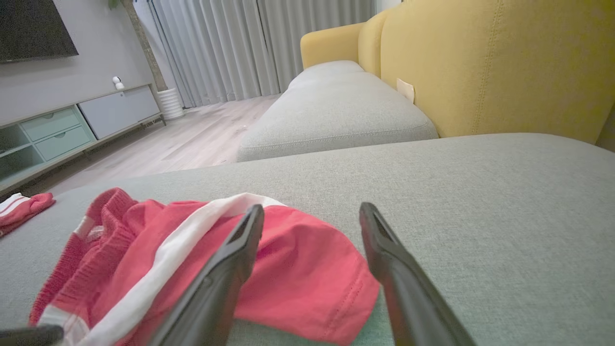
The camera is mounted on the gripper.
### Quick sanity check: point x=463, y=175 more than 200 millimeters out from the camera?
Yes

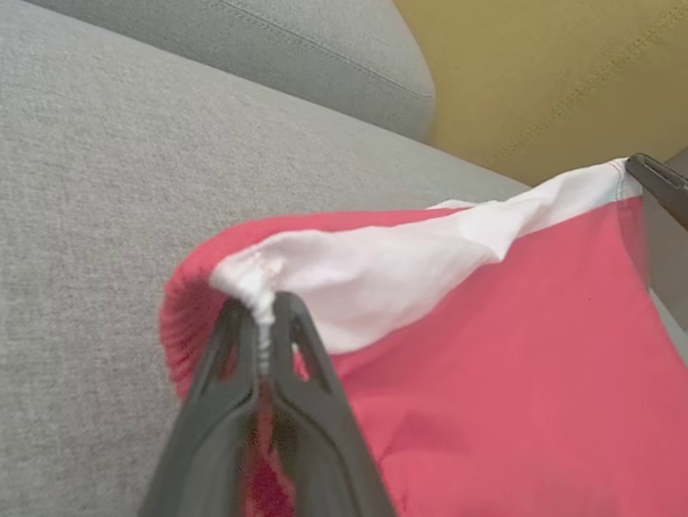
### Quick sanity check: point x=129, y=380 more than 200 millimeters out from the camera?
No

